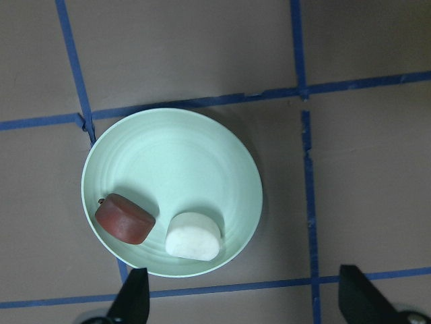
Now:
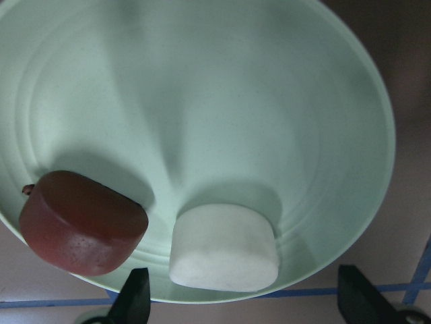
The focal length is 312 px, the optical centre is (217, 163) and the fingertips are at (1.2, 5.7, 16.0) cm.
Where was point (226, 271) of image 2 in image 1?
[192, 239]
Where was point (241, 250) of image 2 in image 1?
[199, 227]
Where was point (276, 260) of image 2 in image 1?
[218, 240]
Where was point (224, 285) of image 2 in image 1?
[191, 251]
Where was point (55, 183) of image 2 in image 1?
[115, 197]
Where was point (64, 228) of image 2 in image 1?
[119, 213]
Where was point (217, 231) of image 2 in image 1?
[188, 220]
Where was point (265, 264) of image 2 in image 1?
[212, 237]
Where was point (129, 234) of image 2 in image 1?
[147, 221]
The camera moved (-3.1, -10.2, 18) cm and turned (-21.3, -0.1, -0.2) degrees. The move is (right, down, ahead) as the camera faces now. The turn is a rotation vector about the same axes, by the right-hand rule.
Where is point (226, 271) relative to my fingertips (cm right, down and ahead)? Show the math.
Match in image 1: (192, 239)
Lens distortion: small
With the camera's turn undone = (192, 239) rotated by (21.3, 0.1, 0.2) degrees = (193, 121)
Parallax in y = 121 − 271 = -150 px
Pixels from centre = 121 − 163 = -42 px
Depth = (focal length × move down − pixels from centre × move ahead) ÷ parallax = (312 × (-10.2) − (-42) × 18) ÷ (-150) = (-3182.4 − (-756)) ÷ (-150) = -2426.4 ÷ (-150) = 16.2 cm
Right of the camera = (x − centre x) × depth ÷ focal length = (226 − 217) × 16.2 ÷ 312 = 0.5 cm
Down from the camera = (y − centre y) × depth ÷ focal length = (271 − 163) × 16.2 ÷ 312 = 5.6 cm
Offset = (right, down, depth) − fingertips = (0.5, 5.6, 16.2) − (1.2, 5.7, 16.0) = (-0.7, -0.1, 0.2) cm
Between the fingers? yes
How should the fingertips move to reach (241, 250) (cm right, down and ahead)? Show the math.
Match in image 1: (199, 227)
Lens distortion: small
With the camera's turn undone = (199, 227) rotated by (21.3, 0.1, 0.2) degrees = (200, 110)
Parallax in y = 110 − 250 = -140 px
Pixels from centre = 110 − 163 = -53 px
Depth = (focal length × move down − pixels from centre × move ahead) ÷ parallax = (312 × (-10.2) − (-53) × 18) ÷ (-140) = (-3182.4 − (-954)) ÷ (-140) = -2228.4 ÷ (-140) = 15.9 cm
Right of the camera = (x − centre x) × depth ÷ focal length = (241 − 217) × 15.9 ÷ 312 = 1.2 cm
Down from the camera = (y − centre y) × depth ÷ focal length = (250 − 163) × 15.9 ÷ 312 = 4.4 cm
Offset = (right, down, depth) − fingertips = (1.2, 4.4, 15.9) − (1.2, 5.7, 16.0) = (0.0, -1.3, -0.1) cm
Between the fingers? maybe
